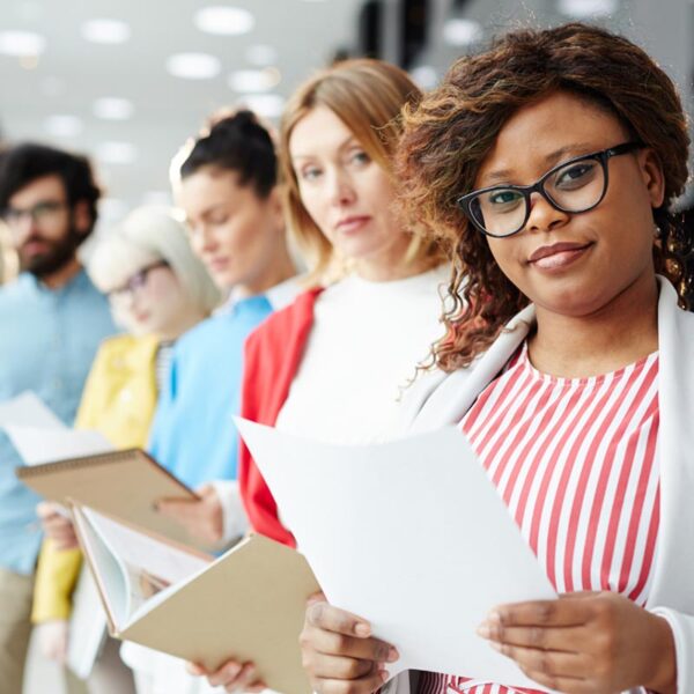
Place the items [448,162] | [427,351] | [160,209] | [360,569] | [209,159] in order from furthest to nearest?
[160,209], [209,159], [427,351], [448,162], [360,569]

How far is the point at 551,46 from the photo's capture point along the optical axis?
114 cm

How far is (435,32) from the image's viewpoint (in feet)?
17.0

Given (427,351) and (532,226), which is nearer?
(532,226)

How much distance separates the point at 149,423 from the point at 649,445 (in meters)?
1.74

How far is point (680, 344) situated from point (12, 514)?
2.31 meters

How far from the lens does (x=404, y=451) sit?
2.90 ft

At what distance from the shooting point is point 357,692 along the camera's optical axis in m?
1.09

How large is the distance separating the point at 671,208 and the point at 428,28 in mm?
4443

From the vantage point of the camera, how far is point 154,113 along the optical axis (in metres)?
10.7

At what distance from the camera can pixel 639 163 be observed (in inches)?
44.1

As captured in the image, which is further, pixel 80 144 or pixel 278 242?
pixel 80 144

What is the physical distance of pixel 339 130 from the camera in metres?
1.73

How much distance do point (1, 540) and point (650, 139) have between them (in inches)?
92.1

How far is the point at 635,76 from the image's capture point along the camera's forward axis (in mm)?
1120

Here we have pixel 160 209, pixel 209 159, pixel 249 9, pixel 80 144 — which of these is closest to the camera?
pixel 209 159

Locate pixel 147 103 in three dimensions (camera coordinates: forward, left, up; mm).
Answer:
(10289, 1884, 2299)

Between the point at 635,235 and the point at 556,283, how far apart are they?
9cm

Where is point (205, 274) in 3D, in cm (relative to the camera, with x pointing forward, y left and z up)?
(279, 36, 19)

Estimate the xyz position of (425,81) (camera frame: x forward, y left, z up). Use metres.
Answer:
(5.32, -0.38, 1.29)

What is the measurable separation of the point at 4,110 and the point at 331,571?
406 inches

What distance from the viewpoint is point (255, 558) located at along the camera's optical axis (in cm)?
128
